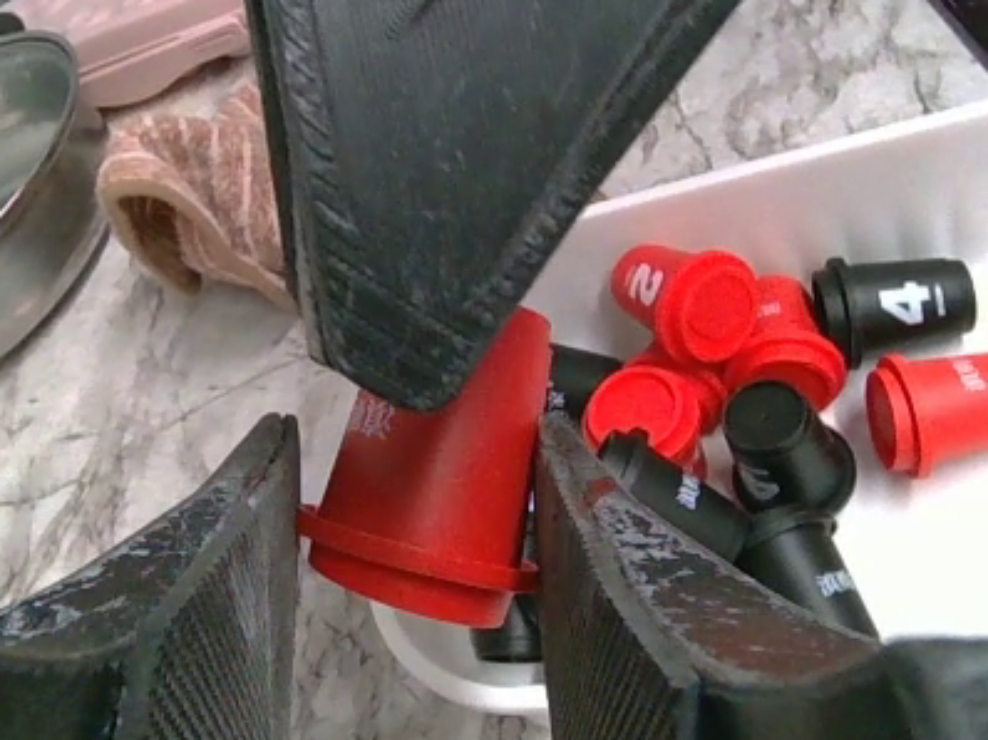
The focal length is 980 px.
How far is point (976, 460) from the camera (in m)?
0.287
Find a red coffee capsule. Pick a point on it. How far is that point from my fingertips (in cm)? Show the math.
Where the fingertips would meet: pixel (395, 441), depth ≈ 15.0 cm
Red coffee capsule: pixel (942, 408), depth ≈ 27.0 cm
Ahead = object depth - fingertip depth = 27.0 - 15.0 = 12.0 cm
Right of the fingertips ≈ 14.7 cm
Down from the fingertips ≈ 0.6 cm
Total distance = √(ahead² + right² + down²) = √(12.0² + 14.7² + 0.6²) = 19.0 cm
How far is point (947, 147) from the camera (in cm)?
29.0
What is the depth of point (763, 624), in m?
0.074
